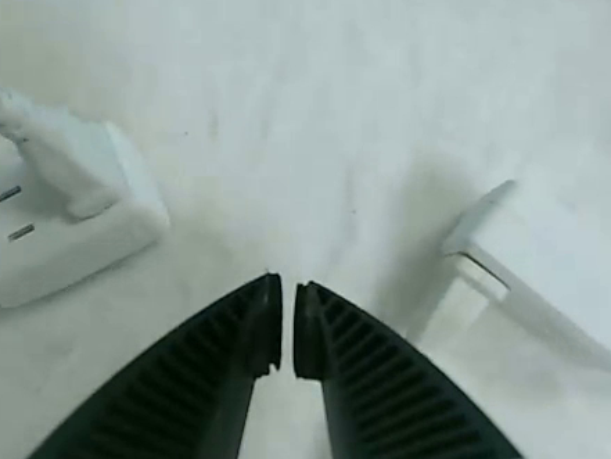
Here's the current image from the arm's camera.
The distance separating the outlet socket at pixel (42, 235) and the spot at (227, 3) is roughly 8.4 cm.
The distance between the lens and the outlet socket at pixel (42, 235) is 15.6 cm.
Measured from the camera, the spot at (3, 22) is 18.5 cm away.
